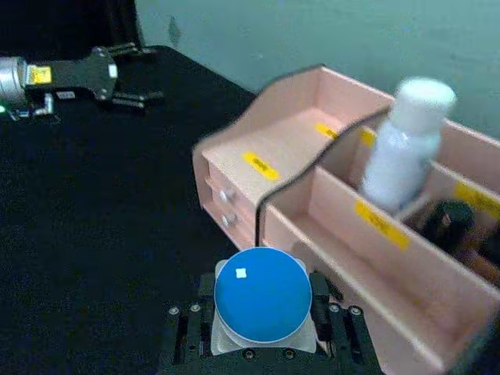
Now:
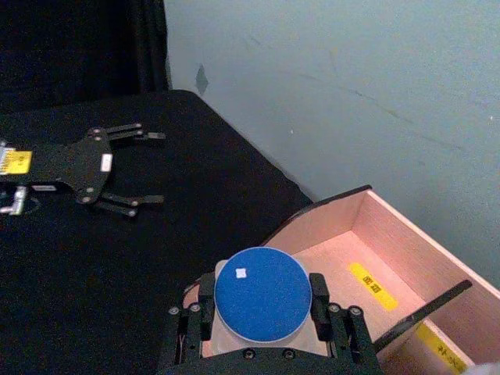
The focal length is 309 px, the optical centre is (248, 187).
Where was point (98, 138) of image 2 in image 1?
[101, 54]
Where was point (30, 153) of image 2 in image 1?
[49, 68]
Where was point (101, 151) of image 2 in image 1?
[108, 63]
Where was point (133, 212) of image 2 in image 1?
[142, 104]
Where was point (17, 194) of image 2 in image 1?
[46, 99]
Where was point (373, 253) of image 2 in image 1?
[333, 117]
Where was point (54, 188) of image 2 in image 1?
[73, 95]
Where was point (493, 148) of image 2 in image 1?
[409, 16]
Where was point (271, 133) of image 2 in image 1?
[244, 62]
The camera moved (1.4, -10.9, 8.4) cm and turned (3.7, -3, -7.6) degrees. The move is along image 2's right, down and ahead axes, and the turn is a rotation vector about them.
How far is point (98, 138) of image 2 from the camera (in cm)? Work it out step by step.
Match in image 1: (101, 54)
Lens distortion: small
Without the rotation = (101, 54) rotated by (-3.7, 3, 7.6) degrees = (140, 63)
Shift in y = 63 - 138 = -75 px
Pixels from centre = 63 - 187 = -124 px
Depth = (focal length × move down - pixels from centre × move ahead) / shift = (309 × (-10.9) - (-124) × 8.4) / (-75) = (-3368.1 - (-1041.6)) / (-75) = -2326.5 / (-75) = 31.0 cm
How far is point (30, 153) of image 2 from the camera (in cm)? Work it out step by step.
Match in image 1: (49, 68)
Lens distortion: small
Without the rotation = (49, 68) rotated by (-3.7, 3, 7.6) degrees = (91, 71)
Shift in y = 71 - 153 = -82 px
Pixels from centre = 71 - 187 = -116 px
Depth = (focal length × move down - pixels from centre × move ahead) / shift = (309 × (-10.9) - (-116) × 8.4) / (-82) = (-3368.1 - (-974.4)) / (-82) = -2393.7 / (-82) = 29.2 cm
